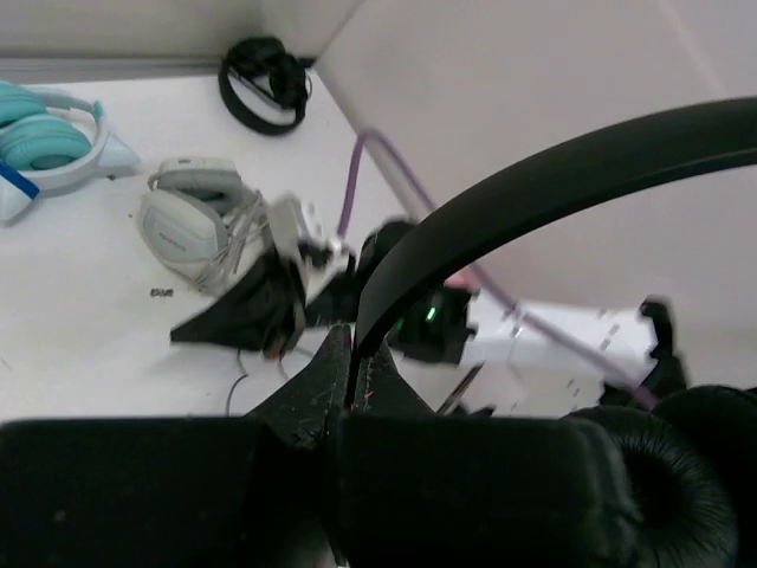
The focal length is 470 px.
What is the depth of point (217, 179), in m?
0.594
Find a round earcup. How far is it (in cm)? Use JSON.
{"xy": [690, 531], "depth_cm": 15.0}
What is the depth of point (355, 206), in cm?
89.4
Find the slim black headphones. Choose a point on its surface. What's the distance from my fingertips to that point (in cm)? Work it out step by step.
Where the fingertips would meet: pixel (359, 340), depth ≈ 14.9 cm
Slim black headphones: pixel (256, 58), depth ≈ 79.1 cm
Ahead = object depth − fingertip depth = 79.1 − 14.9 = 64.2 cm
Right of the fingertips ≈ -20.4 cm
Down from the fingertips ≈ -41.0 cm
Distance = √(ahead² + right² + down²) = √(64.2² + (-20.4)² + (-41.0)²) = 78.9 cm
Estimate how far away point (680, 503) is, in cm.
15.5
